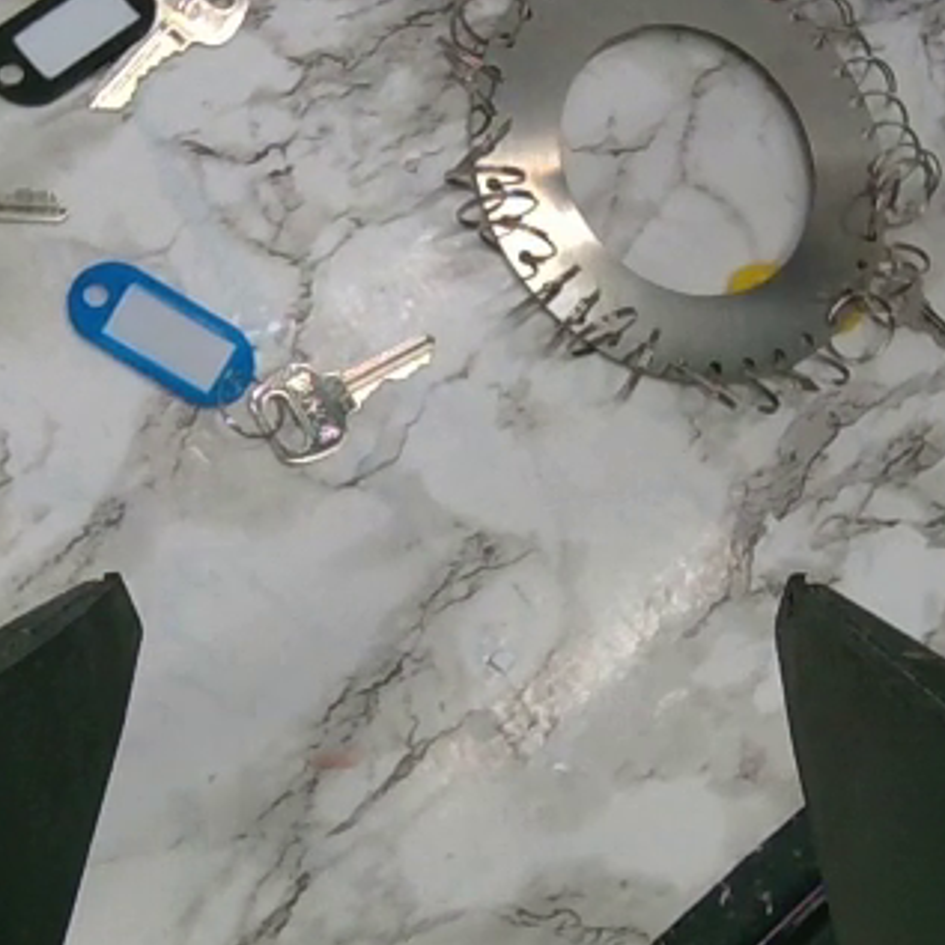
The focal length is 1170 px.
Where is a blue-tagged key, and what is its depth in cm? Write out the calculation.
Position in the image: (126, 314)
Opposite edges: (76, 284), (248, 386)
Apparent span = √((248 − 76)² + (386 − 284)²) = 200 px
Actual span ≈ 4.8 cm
Depth = focal length × actual span ÷ apparent span = 1170 × 4.8 ÷ 200 = 28.1 cm
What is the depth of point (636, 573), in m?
0.329
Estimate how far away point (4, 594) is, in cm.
27.0
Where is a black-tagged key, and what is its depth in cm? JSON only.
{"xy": [99, 10], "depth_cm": 29.8}
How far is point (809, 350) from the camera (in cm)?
35.8
